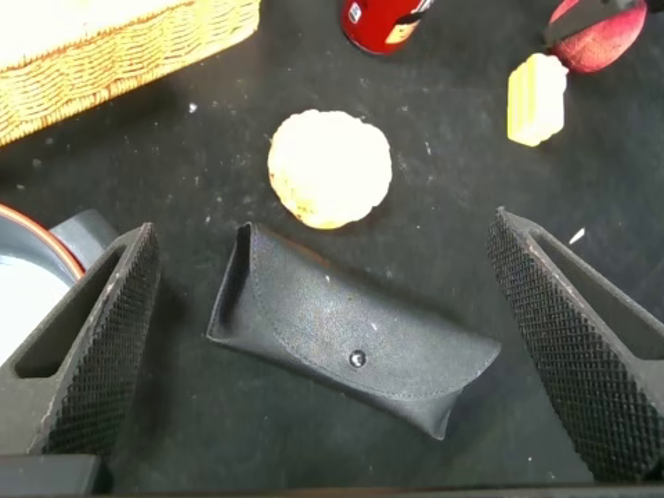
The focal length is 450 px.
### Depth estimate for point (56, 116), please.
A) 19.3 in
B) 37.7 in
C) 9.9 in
C

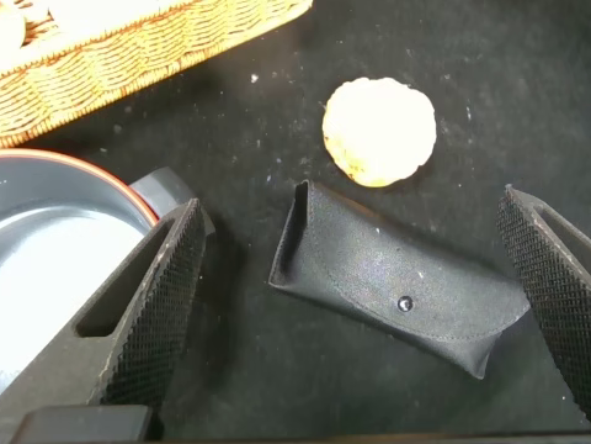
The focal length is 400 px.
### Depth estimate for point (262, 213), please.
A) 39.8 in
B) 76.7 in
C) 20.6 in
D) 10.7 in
D

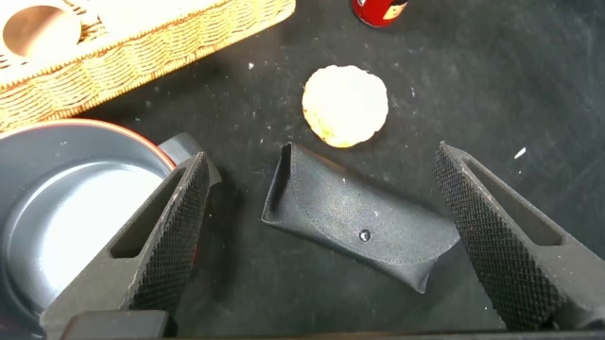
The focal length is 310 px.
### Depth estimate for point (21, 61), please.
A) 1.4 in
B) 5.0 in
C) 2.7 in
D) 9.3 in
D

